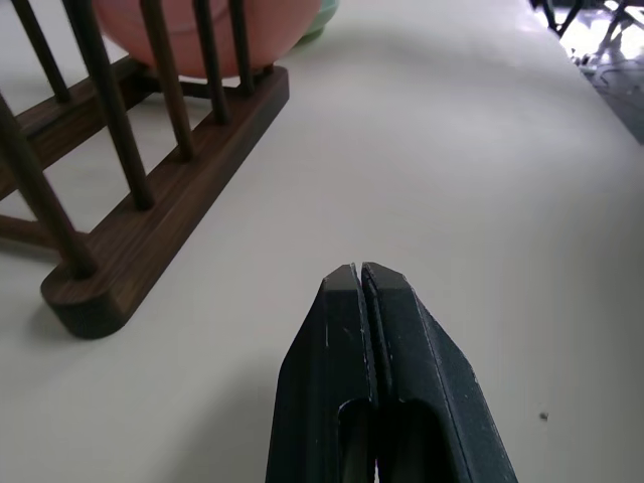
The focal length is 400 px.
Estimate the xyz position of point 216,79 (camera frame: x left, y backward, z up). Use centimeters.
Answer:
(5.4, -20.4, 8.4)

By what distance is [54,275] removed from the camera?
13.7cm

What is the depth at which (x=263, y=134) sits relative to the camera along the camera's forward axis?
243 millimetres

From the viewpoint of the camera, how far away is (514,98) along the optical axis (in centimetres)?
29.1

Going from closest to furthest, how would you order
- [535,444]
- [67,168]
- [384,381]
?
[384,381] < [535,444] < [67,168]

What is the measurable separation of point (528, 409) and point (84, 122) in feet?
0.86

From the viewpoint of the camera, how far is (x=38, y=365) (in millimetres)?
129

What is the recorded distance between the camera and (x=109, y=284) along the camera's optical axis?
0.14 m

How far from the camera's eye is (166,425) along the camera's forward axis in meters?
0.12

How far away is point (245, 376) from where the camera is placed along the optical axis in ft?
0.42

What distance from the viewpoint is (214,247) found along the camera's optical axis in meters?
0.17

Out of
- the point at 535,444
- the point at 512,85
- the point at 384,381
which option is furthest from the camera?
the point at 512,85

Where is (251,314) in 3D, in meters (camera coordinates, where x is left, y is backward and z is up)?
(0.026, -0.147, -0.026)

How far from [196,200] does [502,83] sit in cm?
26.0

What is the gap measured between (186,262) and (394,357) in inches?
4.84

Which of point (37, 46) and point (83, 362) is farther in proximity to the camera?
point (37, 46)

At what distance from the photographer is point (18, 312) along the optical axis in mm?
145

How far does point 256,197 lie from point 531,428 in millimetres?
147

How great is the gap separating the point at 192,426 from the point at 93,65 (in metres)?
0.12

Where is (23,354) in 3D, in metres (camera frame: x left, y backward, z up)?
(0.100, -0.132, -0.037)

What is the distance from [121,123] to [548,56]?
1.217 feet

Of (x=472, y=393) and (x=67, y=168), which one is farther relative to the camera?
(x=67, y=168)
